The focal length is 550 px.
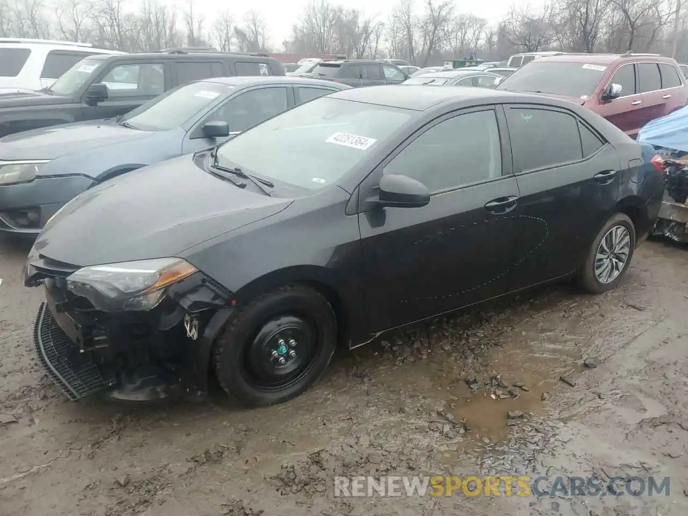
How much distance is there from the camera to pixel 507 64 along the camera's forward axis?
2509 centimetres

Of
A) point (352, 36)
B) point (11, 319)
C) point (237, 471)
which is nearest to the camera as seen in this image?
point (237, 471)

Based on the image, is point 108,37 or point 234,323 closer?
point 234,323

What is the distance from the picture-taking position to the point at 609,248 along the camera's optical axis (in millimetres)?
4402

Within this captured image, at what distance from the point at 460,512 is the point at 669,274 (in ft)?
12.1

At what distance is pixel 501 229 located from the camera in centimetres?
350

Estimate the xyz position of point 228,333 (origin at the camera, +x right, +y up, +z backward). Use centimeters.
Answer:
(-55, -36, -264)

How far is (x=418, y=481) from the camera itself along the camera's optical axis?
8.36 feet

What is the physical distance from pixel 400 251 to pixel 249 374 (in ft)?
3.45

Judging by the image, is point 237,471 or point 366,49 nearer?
point 237,471

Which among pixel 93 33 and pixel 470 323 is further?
pixel 93 33

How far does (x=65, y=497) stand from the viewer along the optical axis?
2367 mm

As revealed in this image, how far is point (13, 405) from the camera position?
293 centimetres

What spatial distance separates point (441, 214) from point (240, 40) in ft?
210

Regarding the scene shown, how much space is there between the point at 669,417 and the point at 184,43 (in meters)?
63.0

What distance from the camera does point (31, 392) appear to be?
9.98ft

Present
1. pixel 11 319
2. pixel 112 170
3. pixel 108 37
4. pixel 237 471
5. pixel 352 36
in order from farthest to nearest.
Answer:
pixel 352 36 > pixel 108 37 > pixel 112 170 > pixel 11 319 > pixel 237 471

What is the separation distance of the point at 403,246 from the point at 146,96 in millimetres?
5750

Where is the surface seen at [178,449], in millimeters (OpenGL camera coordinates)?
(-798, -925, -2670)

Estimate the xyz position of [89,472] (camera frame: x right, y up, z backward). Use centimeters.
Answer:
(-115, -97, -251)

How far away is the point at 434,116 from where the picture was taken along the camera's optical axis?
3.29m

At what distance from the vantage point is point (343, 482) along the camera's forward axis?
2.52 metres

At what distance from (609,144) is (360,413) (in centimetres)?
281
